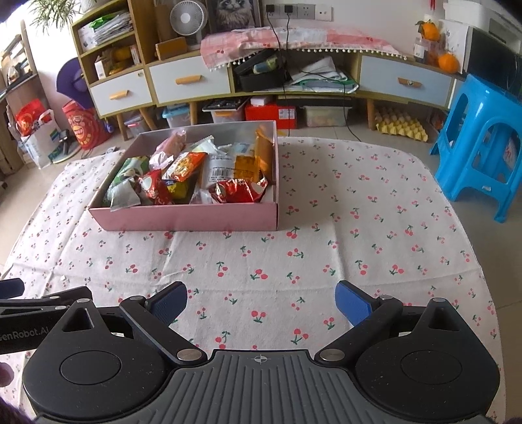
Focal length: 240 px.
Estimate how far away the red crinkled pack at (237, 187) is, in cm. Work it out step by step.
True span: about 2.7 cm
Opposite edges: (237, 178), (239, 202)
Span in pixels = sqrt((239 - 237)^2 + (202 - 178)^2) = 24 px
Depth = focal length * true span / span in pixels = 240 * 2.7 / 24 = 27.0 cm
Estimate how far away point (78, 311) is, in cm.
6.8
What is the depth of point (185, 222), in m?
0.282
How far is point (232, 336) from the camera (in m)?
0.211
